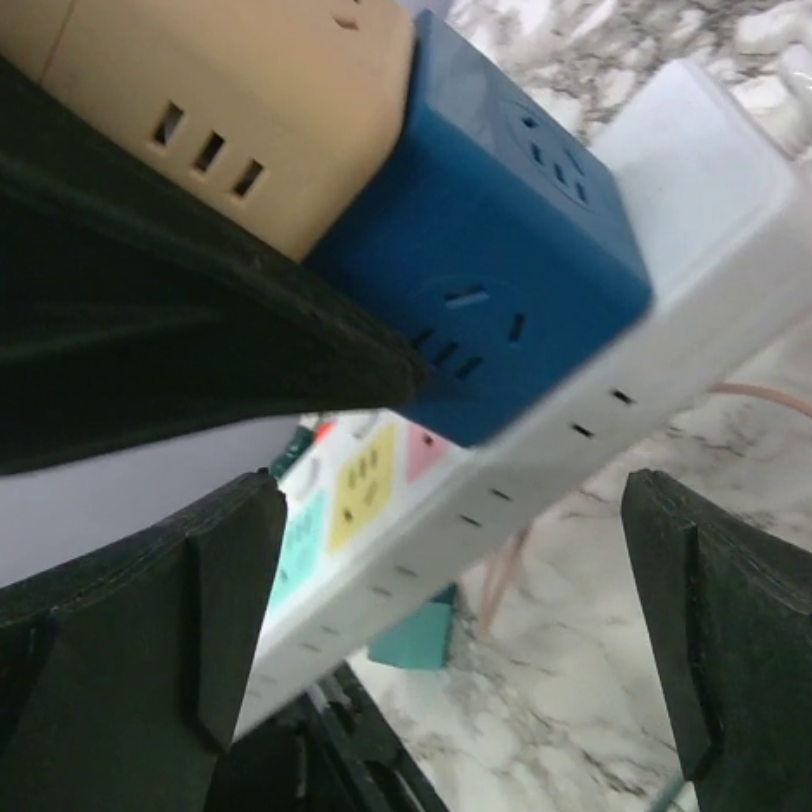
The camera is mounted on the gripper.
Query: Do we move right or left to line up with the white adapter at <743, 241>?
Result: right
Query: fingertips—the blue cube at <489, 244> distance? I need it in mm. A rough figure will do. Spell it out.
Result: fifty-five millimetres
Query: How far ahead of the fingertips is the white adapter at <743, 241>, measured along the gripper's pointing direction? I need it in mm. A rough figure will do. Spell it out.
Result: twenty-two millimetres
